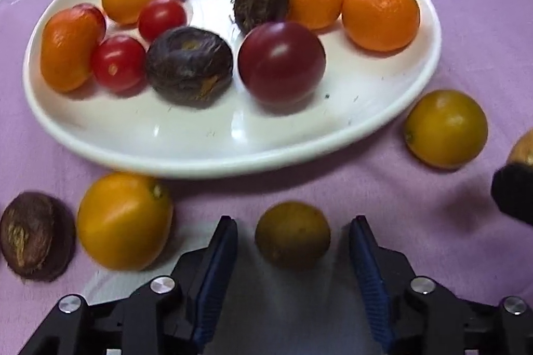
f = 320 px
Could the gripper sweep through the whole right half of the photo and hit the part of the white oval plate seen at 173,137?
no

Pulling the white oval plate seen at 173,137 to centre it in the picture: is the leading edge its left or right side?
right

If the yellow-orange fruit seen at 446,127 and the wrinkled brown fruit seen at 36,235 are sorted by x with reverse=False, which ends up last, the wrinkled brown fruit seen at 36,235 or the yellow-orange fruit seen at 446,127?
the yellow-orange fruit

